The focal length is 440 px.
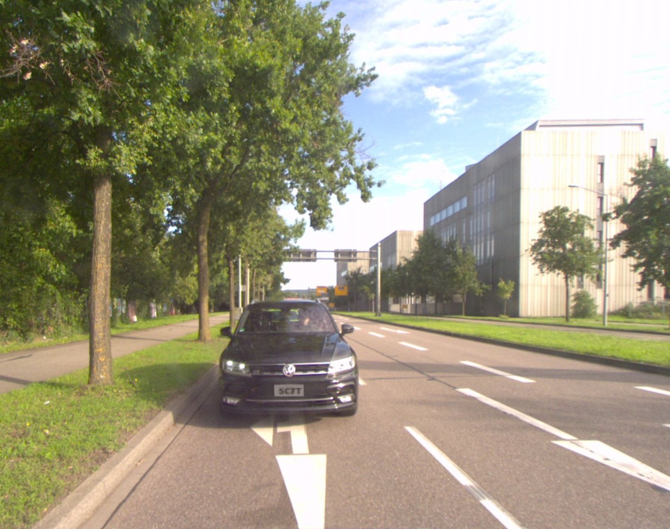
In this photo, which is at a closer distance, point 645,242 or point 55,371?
point 55,371

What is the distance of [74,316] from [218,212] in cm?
735

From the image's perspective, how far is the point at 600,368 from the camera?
11200mm

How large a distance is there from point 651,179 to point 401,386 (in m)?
27.9

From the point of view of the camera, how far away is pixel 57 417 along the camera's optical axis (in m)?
5.35

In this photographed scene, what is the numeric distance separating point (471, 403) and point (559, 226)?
115 ft

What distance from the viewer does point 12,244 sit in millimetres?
11775

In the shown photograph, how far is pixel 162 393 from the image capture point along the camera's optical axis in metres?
7.04

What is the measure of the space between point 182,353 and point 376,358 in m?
6.03

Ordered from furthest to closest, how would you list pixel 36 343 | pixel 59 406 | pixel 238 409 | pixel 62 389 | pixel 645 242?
pixel 645 242, pixel 36 343, pixel 62 389, pixel 59 406, pixel 238 409

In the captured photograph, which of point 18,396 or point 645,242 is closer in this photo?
point 18,396

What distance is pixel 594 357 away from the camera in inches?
463

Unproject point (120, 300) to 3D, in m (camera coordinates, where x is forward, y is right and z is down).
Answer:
(25.69, -13.51, 2.17)

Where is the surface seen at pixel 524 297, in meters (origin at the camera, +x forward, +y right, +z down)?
(58.70, 23.11, 4.42)

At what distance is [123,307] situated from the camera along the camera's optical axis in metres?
26.9

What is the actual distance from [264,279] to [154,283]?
35555 mm

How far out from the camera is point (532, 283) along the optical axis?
58.9 meters

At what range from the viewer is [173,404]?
6.34 m

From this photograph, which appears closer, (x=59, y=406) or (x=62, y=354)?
(x=59, y=406)

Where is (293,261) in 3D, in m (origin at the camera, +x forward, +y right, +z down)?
(42.07, -4.33, -0.18)

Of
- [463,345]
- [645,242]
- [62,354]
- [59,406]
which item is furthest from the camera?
[645,242]

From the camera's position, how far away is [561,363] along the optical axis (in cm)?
1212

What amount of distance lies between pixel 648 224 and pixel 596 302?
3504 centimetres
